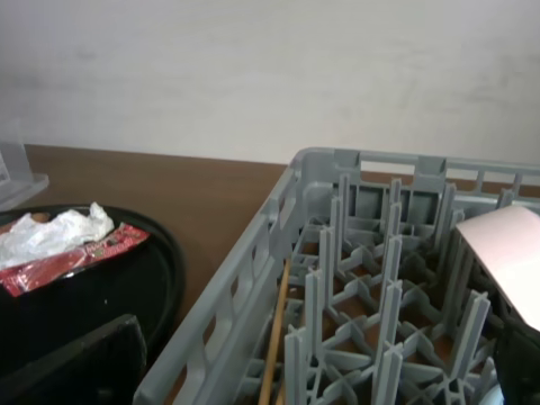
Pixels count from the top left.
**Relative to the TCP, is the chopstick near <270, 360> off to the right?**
no

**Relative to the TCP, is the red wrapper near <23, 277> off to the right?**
no

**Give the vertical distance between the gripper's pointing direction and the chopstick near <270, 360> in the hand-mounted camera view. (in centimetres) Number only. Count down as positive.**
14.8

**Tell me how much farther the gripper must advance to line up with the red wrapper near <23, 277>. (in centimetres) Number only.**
21.4

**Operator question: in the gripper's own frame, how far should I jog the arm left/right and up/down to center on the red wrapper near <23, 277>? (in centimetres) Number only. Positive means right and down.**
[-28.3, 14.1]

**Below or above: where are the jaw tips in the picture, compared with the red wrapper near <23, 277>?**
below

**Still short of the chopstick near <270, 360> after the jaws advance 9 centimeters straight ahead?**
yes

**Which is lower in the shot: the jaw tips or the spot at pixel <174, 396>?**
the spot at pixel <174, 396>

